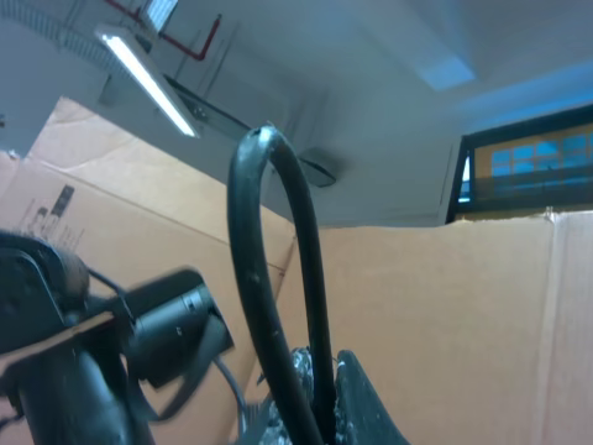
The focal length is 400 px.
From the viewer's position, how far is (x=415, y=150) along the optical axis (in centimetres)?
341.3

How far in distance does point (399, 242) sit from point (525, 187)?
7.530 ft

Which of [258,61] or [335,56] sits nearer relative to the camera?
[335,56]

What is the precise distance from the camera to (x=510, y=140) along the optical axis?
284.9 cm

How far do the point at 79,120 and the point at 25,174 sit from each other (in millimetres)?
251

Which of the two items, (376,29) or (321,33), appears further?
(321,33)

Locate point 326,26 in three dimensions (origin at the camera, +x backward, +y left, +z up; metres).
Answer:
(-3.228, -0.252, 1.592)

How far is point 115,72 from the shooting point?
13.394 ft

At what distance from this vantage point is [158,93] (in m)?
4.114

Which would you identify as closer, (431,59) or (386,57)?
(431,59)

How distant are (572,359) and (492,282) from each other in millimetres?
153

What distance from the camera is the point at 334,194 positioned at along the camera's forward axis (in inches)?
161.40

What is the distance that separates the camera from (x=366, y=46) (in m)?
3.181

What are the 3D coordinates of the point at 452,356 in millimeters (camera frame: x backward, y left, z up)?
(-582, -235, -201)

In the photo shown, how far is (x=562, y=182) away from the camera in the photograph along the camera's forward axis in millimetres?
2421

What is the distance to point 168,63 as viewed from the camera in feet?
13.946

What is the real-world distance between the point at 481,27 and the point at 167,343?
293.4 cm

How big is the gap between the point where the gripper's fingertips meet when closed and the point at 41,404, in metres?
0.227

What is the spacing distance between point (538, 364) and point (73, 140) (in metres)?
1.159

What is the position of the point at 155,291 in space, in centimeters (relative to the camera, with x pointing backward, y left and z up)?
(-27.9, 9.4, -4.6)

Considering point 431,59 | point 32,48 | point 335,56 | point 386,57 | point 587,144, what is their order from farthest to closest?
1. point 32,48
2. point 335,56
3. point 386,57
4. point 431,59
5. point 587,144

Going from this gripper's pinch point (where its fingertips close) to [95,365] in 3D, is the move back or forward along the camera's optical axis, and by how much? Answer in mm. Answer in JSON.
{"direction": "forward", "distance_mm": 167}

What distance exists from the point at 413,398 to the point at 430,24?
9.100 feet

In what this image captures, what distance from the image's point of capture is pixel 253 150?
6.5 cm

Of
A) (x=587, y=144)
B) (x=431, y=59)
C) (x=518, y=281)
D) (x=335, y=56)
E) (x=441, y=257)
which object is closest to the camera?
(x=518, y=281)

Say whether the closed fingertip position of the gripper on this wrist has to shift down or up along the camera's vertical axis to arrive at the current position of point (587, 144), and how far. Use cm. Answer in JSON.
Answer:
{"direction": "up", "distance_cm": 53.8}

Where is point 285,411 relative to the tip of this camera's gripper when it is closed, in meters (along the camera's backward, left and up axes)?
(0.034, 0.010, 0.006)
